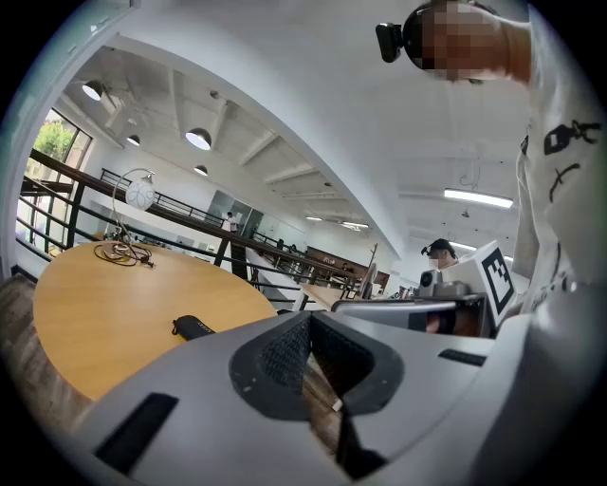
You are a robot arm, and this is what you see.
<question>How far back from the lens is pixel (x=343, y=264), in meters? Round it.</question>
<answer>6.09 m</answer>
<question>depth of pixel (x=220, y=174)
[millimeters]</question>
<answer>5061 mm</answer>
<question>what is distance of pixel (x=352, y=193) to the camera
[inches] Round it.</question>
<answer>82 in</answer>
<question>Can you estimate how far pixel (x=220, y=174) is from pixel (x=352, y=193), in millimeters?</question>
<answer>5542 mm</answer>
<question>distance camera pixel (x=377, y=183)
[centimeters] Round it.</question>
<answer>268 cm</answer>
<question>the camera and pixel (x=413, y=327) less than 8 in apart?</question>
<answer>Yep</answer>
